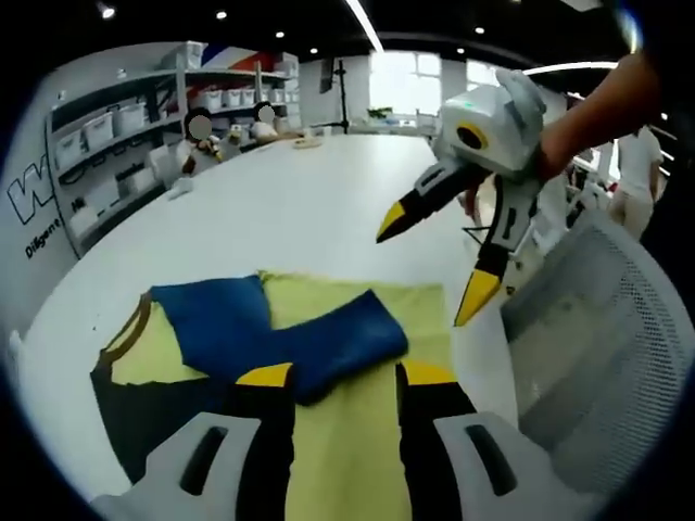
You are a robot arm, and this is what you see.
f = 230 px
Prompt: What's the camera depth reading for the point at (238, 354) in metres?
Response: About 0.180 m.

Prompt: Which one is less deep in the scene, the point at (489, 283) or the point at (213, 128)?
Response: The point at (489, 283).

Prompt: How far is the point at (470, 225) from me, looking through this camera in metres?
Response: About 0.396 m.

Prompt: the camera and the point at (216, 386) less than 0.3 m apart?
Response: Yes.

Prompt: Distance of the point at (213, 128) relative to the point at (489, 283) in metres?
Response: About 3.758 m.

